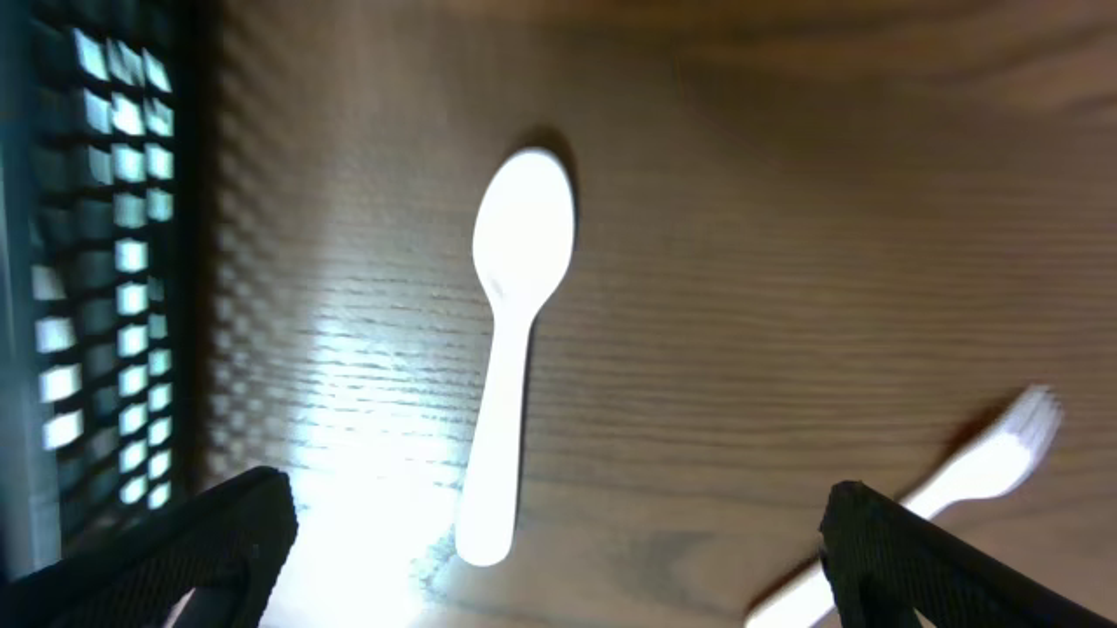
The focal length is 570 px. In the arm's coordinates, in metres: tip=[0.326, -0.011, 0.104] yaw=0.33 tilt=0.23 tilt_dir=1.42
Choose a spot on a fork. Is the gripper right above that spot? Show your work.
Fork: at (995, 463)
Where the gripper would land: (521, 335)
Offset right in the picture ≈ 0.193 m
Offset up in the picture ≈ -0.056 m
Picture right, in the arm's axes = (cos(yaw), sin(yaw)) = (cos(0.33), sin(0.33)) = (0.946, 0.324)
Picture up, in the arm's axes = (-sin(yaw), cos(yaw)) = (-0.324, 0.946)
Move = offset right × picture right + offset up × picture up = 0.193 × (0.946, 0.324) + (-0.056) × (-0.324, 0.946) = (0.201, 0.010) m
Goal = tip + move = (0.326, -0.011) + (0.201, 0.010) = (0.527, -0.001) m
Distance to move = √(0.201² + 0.010²) = 0.201 m
Lined up (within 0.02 m)? 0.201 ≥ 0.02, so no
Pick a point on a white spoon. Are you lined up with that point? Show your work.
White spoon: at (526, 217)
Where the gripper would land: (521, 335)
Offset right in the picture ≈ 0.002 m
Offset up in the picture ≈ 0.043 m
Picture right, in the arm's axes = (cos(yaw), sin(yaw)) = (cos(0.33), sin(0.33)) = (0.946, 0.324)
Picture up, in the arm's axes = (-sin(yaw), cos(yaw)) = (-0.324, 0.946)
Move = offset right × picture right + offset up × picture up = 0.002 × (0.946, 0.324) + 0.043 × (-0.324, 0.946) = (-0.012, 0.041) m
Goal = tip + move = (0.326, -0.011) + (-0.012, 0.041) = (0.314, 0.030) m
Distance to move = √((-0.012)² + 0.041²) = 0.043 m
Lined up (within 0.02 m)? 0.043 ≥ 0.02, so no
